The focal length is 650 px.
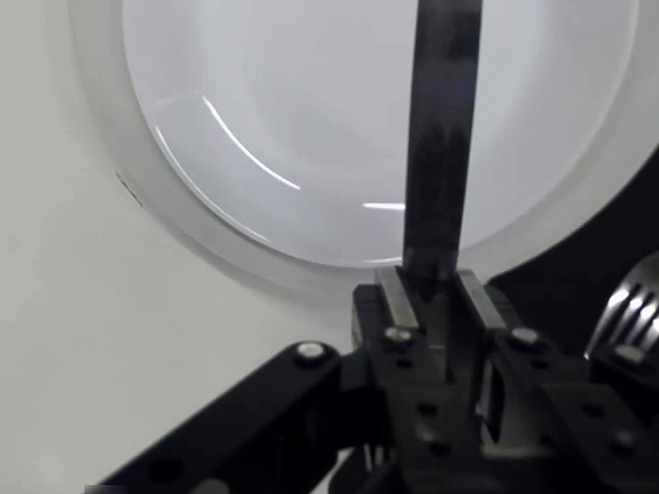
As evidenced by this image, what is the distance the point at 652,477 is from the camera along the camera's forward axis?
8.9 centimetres

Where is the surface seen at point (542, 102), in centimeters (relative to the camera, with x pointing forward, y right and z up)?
(25.1, 8.2, 5.5)

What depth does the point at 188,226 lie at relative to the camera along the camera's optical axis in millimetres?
280

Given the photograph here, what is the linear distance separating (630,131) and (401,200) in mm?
90

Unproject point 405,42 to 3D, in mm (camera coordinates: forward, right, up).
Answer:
(255, 30, 80)

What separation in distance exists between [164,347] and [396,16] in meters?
0.197

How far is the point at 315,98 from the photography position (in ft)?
0.877

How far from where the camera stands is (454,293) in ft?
0.527

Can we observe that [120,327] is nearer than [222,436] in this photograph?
No

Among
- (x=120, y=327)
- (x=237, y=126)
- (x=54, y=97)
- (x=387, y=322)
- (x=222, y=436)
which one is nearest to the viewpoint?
(x=222, y=436)

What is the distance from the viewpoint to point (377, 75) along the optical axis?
261 millimetres

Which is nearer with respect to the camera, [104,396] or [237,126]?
[237,126]

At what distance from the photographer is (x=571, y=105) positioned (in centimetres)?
24.5

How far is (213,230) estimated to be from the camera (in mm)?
278

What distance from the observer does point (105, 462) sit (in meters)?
0.362

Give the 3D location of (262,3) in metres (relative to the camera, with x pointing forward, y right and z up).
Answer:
(0.262, -0.027, 0.099)

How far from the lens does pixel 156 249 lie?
319 millimetres

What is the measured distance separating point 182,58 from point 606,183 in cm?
17.5

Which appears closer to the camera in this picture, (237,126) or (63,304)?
(237,126)

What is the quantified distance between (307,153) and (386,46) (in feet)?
0.176

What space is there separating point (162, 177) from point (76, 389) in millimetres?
147

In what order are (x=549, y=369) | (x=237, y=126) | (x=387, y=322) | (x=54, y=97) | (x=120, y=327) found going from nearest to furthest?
1. (x=549, y=369)
2. (x=387, y=322)
3. (x=237, y=126)
4. (x=54, y=97)
5. (x=120, y=327)

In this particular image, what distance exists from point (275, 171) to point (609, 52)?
0.136 m
